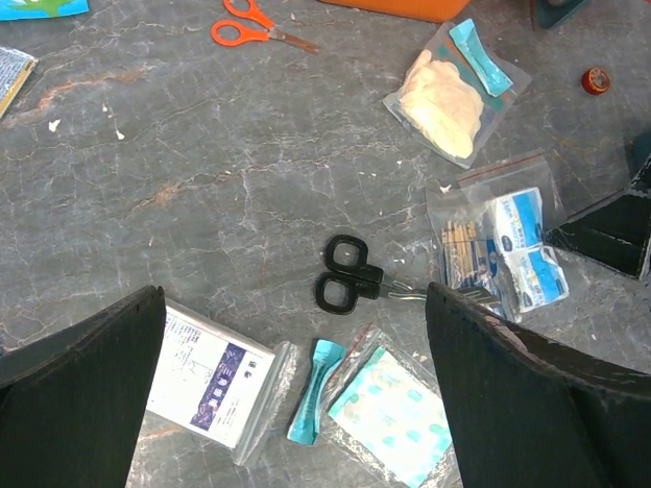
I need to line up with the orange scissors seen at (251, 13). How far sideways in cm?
Left 3.6 cm
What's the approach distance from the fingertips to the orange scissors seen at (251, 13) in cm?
30.8 cm
